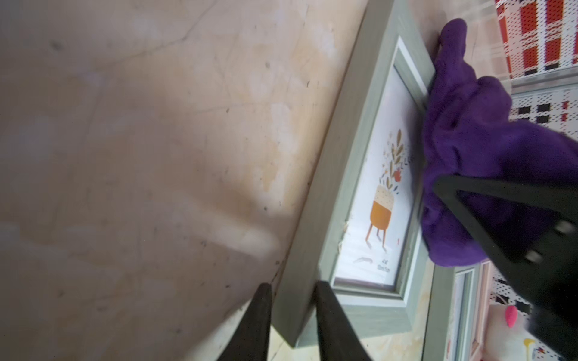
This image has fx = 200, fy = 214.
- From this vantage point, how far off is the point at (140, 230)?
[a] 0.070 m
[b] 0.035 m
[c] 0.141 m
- a
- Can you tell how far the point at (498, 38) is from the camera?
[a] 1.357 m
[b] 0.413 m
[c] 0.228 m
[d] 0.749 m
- b
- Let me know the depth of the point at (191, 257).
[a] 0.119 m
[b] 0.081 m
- b
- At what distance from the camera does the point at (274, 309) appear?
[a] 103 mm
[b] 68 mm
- a
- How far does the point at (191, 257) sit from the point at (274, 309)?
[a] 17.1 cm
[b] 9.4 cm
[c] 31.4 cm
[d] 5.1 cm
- d
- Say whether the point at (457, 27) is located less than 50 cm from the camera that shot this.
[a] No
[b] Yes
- b
